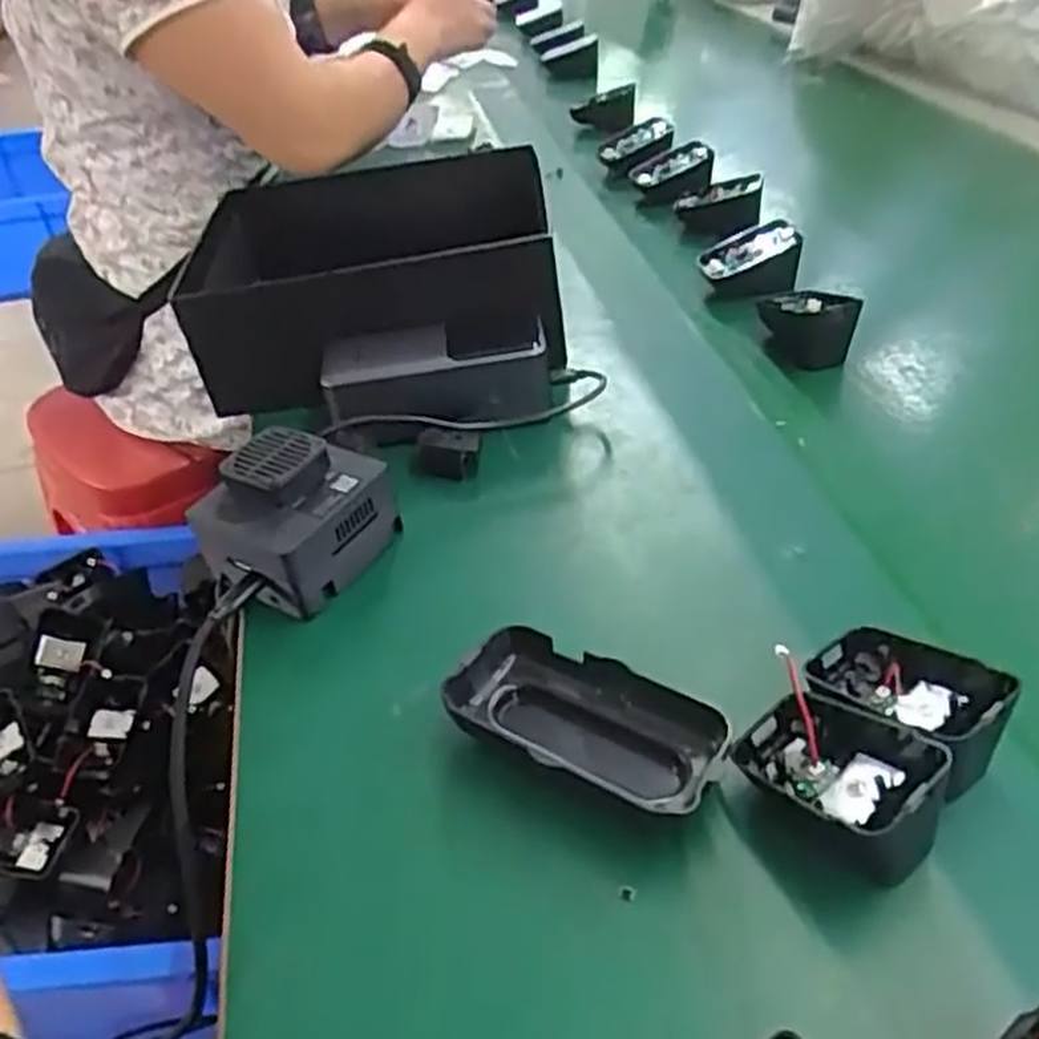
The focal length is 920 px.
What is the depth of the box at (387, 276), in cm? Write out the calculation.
Endpoints: (174, 312), (555, 255)
True span ~ 26.5 cm
Apparent span = sqrt((555 - 174)**2 + (312 - 255)**2) = 385 px
Depth = focal length * true span / apparent span = 920 * 26.5 / 385 = 63.3 cm
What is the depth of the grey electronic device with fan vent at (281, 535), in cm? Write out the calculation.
Endpoints: (368, 456), (262, 603)
True span ~ 9.1 cm
Apparent span = sqrt((368 - 262)**2 + (603 - 456)**2) = 181 px
Depth = focal length * true span / apparent span = 920 * 9.1 / 181 = 46.3 cm
